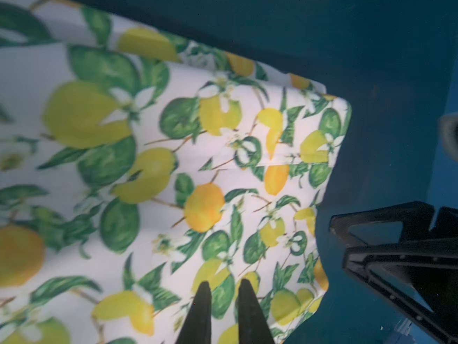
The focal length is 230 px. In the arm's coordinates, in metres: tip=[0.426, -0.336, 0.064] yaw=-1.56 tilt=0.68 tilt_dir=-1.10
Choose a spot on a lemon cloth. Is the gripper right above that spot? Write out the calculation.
Lemon cloth: at (114, 161)
Spot straight below the gripper: (186, 243)
Error right in the picture ≈ -0.031 m
Error up in the picture ≈ 0.045 m
Picture right, in the arm's axes = (cos(yaw), sin(yaw)) = (cos(-1.56), sin(-1.56)) = (0.011, -1.000)
Picture up, in the arm's axes = (-sin(yaw), cos(yaw)) = (1.000, 0.011)
Move = error right × picture right + error up × picture up = -0.031 × (0.011, -1.000) + 0.045 × (1.000, 0.011) = (0.045, 0.031) m
New position = tip + move = (0.426, -0.336) + (0.045, 0.031) = (0.471, -0.305) m
Length of the move = √(0.045² + 0.031²) = 0.055 m
Lined up (within 0.02 m)? 0.055 ≥ 0.02, so no
